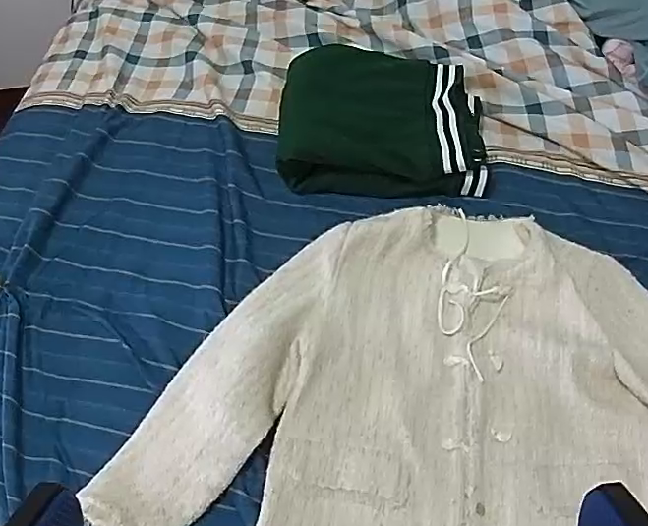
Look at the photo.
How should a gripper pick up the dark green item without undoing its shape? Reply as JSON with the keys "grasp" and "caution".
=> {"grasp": "pinch all the folded layers together, or support the stack from underneath", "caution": "avoid pulling on a single layer, which could unfold it"}
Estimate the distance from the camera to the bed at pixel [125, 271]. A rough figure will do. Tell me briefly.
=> 822 mm.
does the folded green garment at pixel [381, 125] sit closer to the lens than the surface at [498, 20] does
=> Yep.
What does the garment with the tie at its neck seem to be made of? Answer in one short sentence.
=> It seems to be made of a soft, fuzzy woven or knitted fabric.
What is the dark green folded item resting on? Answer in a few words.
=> The bedding on the bed
